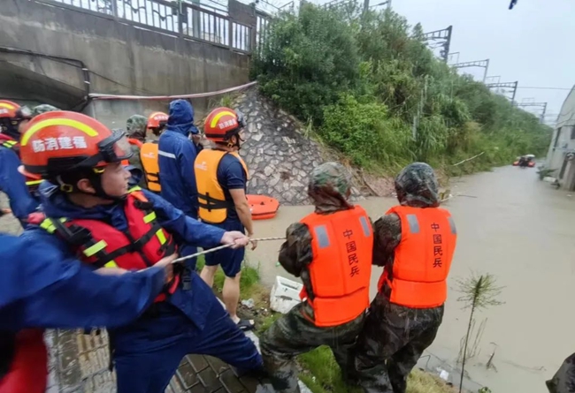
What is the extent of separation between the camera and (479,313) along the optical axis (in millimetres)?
3932

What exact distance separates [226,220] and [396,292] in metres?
1.46

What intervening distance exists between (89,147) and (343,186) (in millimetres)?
1229

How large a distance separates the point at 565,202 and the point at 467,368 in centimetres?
1022

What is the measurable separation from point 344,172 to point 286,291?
1.95m

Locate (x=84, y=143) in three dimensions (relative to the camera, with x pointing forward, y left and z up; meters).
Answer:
(1.18, 0.77, 0.20)

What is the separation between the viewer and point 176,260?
4.75ft

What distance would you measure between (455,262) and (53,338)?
18.3 ft

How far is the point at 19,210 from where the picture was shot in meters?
2.37

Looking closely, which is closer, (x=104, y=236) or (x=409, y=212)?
(x=104, y=236)

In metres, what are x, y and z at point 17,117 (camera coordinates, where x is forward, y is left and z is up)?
(2.90, 2.53, 0.74)

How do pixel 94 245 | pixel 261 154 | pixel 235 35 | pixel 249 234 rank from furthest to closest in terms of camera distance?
pixel 235 35
pixel 261 154
pixel 249 234
pixel 94 245

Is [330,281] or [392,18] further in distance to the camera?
[392,18]

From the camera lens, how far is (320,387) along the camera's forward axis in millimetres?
2244

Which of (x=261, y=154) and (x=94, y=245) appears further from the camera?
(x=261, y=154)

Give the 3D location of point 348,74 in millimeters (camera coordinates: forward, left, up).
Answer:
(8898, -1762, 3498)

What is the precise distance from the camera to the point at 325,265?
1.73 m

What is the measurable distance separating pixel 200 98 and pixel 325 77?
137 inches

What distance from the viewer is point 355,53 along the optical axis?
8805 mm

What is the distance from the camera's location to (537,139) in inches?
1021

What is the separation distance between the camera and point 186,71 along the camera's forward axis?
8336 millimetres

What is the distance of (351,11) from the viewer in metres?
12.0

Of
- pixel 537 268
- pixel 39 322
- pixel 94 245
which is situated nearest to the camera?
pixel 39 322
